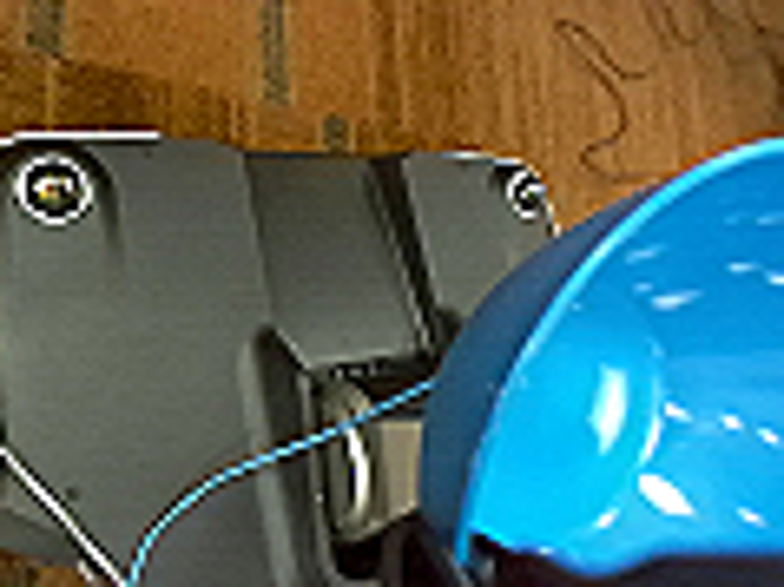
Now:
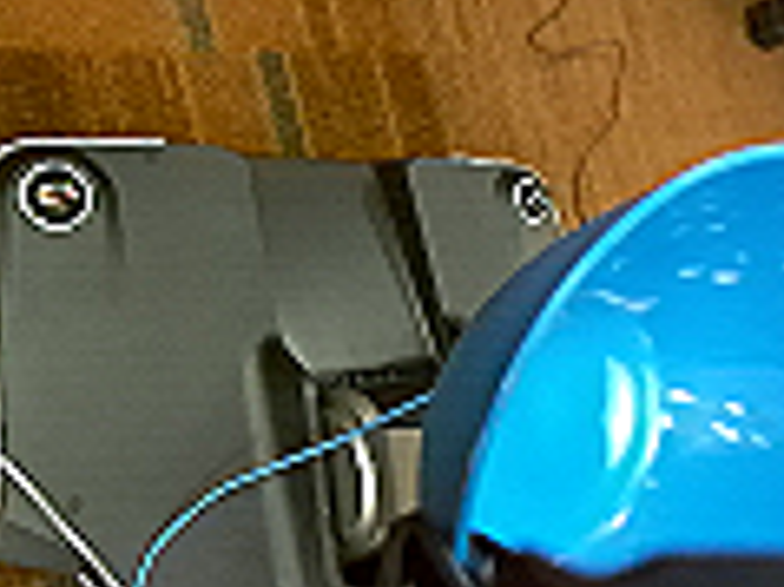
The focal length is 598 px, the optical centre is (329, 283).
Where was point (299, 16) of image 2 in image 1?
[371, 90]
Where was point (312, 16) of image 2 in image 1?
[383, 92]
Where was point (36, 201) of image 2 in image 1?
moved
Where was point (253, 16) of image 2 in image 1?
[329, 82]
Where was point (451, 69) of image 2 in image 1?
hidden
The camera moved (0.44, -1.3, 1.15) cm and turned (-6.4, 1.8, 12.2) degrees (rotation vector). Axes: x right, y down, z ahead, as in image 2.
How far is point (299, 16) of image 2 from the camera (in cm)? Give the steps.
Match in image 1: (371, 90)
Lens distortion: small
Corrected for the turn = (371, 90) rotated by (6.4, -1.8, -12.2) degrees = (303, 11)
Shift in y = 11 - 16 = -5 px, too small to triangulate
Depth by eye ≈ 98.8 cm
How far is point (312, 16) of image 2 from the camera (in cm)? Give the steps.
Match in image 1: (383, 92)
Lens distortion: small
Corrected for the turn = (383, 92) rotated by (6.4, -1.8, -12.2) degrees = (316, 11)
Shift in y = 11 - 16 = -5 px, too small to triangulate
Depth by eye ≈ 100.1 cm
